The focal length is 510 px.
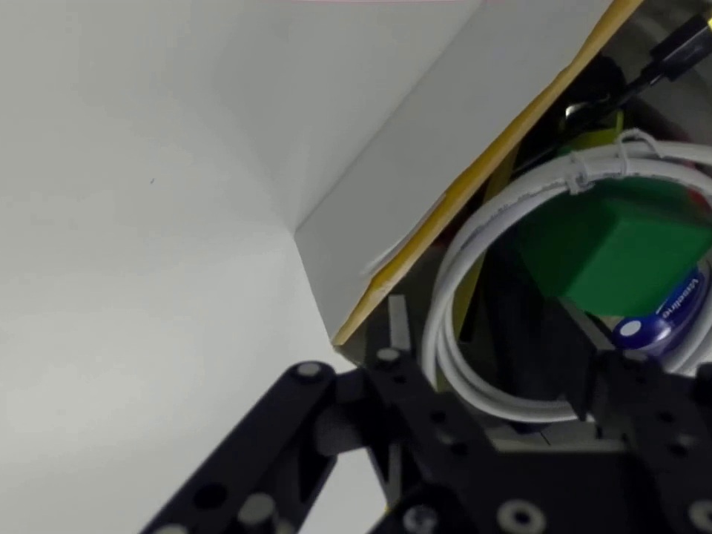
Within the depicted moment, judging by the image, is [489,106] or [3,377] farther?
[3,377]

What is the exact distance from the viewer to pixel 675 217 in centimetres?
17.4

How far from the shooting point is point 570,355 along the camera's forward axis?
0.479ft

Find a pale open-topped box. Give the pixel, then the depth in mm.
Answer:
[402, 192], 200 mm

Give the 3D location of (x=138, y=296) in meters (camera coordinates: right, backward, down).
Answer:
(-0.112, -0.268, 0.015)

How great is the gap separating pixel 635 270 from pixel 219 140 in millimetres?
188

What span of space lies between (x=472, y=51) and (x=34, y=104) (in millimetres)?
187

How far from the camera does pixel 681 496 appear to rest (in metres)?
0.072

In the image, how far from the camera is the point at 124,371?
0.287 m

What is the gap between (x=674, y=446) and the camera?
8.5 cm

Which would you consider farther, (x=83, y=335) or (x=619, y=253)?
(x=83, y=335)

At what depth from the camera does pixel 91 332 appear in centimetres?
27.1

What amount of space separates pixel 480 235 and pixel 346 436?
96mm

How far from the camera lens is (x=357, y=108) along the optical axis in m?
0.250

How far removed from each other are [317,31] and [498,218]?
123mm

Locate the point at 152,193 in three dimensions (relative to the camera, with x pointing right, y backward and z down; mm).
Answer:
(-96, -246, -35)

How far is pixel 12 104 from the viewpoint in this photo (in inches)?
8.51

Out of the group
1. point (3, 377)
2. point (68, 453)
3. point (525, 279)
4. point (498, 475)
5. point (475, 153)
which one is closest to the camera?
point (498, 475)
